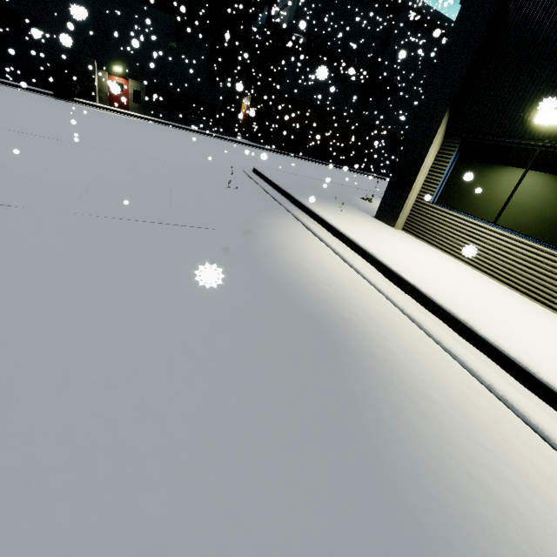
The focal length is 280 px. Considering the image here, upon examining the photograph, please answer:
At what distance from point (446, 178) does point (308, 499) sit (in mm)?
7141

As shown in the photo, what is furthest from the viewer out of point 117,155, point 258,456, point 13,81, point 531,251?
point 13,81

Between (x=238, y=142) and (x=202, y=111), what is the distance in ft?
14.4

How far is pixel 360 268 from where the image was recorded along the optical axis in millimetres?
4688

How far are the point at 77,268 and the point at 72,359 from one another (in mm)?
1328

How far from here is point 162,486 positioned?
1.42 meters

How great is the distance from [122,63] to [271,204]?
2459 cm

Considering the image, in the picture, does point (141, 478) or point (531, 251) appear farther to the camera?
point (531, 251)

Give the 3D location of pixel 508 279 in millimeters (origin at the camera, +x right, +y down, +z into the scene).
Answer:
(4275, 24, 5172)

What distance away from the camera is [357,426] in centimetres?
202

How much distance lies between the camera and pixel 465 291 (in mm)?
4383

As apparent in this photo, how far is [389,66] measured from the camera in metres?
29.4

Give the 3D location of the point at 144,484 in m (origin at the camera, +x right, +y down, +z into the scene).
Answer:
(-0.68, 1.04, 1.41)

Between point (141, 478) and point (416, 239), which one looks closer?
point (141, 478)

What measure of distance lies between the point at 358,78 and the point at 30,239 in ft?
114

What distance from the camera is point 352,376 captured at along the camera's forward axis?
97.5 inches

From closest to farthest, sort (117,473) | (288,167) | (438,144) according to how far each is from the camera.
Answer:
1. (117,473)
2. (438,144)
3. (288,167)

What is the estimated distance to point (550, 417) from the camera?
2.51m

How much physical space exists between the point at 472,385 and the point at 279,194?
24.0 ft

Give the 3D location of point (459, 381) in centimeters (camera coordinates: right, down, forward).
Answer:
(180, 103, 277)

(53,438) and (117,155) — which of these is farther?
(117,155)

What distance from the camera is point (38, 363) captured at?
72.7 inches

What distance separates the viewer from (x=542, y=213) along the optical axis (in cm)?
486
